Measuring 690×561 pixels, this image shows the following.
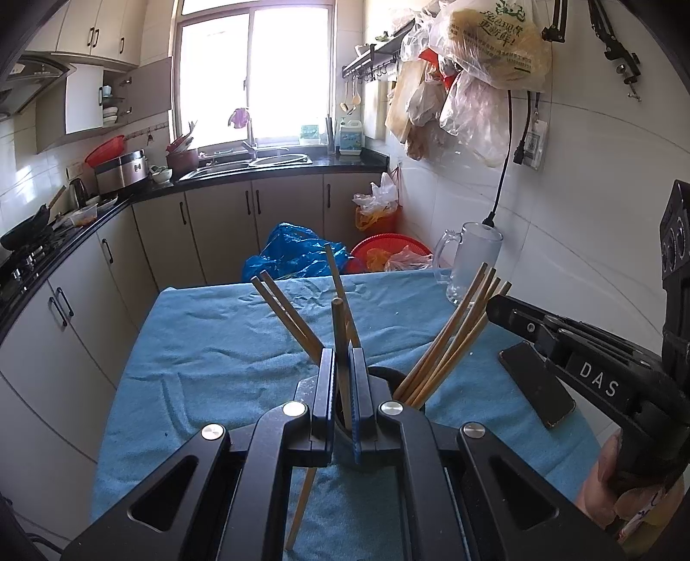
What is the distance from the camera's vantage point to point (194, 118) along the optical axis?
138.4cm

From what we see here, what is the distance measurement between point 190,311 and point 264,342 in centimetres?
17.4

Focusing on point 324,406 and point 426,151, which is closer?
point 324,406

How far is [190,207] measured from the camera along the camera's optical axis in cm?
117.9

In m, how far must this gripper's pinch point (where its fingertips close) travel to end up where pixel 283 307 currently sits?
0.079

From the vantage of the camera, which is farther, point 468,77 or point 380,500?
point 468,77

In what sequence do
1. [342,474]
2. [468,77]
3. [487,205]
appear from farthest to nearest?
[487,205]
[468,77]
[342,474]

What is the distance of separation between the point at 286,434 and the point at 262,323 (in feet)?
1.230

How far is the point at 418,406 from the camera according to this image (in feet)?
0.673

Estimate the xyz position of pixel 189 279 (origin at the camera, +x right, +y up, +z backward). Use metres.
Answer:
(-0.930, 0.050, -1.411)

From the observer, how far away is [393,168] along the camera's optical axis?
4.028ft

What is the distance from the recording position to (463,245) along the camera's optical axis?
1.416 ft

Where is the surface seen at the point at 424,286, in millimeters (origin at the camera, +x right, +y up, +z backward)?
(170, 3, -533)

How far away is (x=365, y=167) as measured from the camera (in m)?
1.281

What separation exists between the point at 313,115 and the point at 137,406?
190.3 cm

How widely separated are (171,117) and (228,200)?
944 millimetres

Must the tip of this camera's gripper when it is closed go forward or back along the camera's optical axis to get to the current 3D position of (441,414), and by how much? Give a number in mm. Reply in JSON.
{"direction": "forward", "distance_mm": 168}

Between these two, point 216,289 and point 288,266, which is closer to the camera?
point 216,289

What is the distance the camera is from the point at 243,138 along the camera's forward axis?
1561mm

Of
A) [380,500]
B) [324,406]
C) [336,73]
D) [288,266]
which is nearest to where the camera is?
[324,406]

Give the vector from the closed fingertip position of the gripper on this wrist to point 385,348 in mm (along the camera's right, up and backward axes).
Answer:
(65, -57, -263)

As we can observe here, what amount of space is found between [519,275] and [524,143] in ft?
1.070

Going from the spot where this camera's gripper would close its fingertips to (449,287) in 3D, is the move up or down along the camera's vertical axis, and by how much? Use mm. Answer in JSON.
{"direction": "up", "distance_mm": 36}

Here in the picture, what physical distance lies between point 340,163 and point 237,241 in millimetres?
696

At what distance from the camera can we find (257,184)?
3.969 ft

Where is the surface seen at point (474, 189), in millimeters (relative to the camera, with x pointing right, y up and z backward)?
(390, 292, -682)

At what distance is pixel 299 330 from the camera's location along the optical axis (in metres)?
0.187
